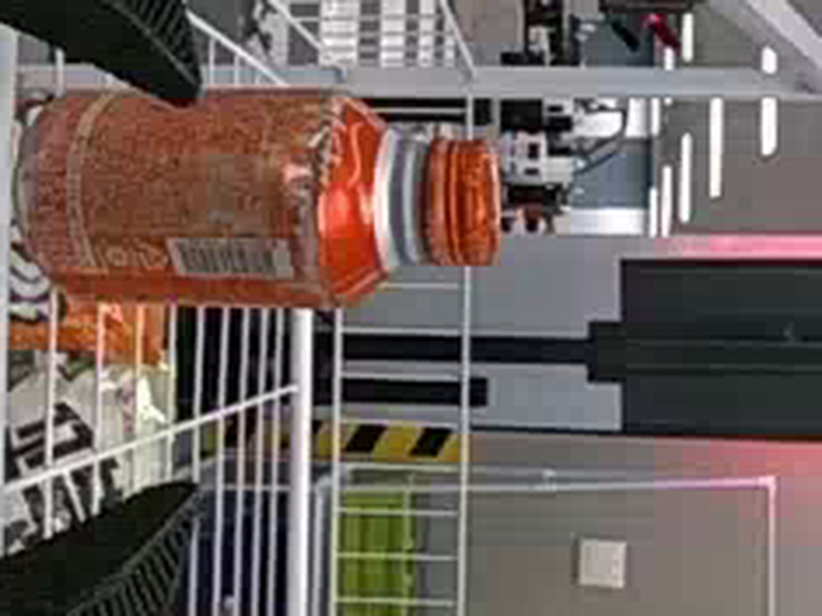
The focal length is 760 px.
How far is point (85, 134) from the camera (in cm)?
20.7
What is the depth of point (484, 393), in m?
1.642
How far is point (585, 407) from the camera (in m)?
2.031
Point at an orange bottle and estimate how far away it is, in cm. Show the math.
Location: (208, 197)
Edges: (15, 197), (498, 197)
Size in the image = 498 - 15 = 483 px
Real size ≈ 13.3 cm
Distance = focal length * real size / size in the image = 760 * 13.3 / 483 = 20.9 cm
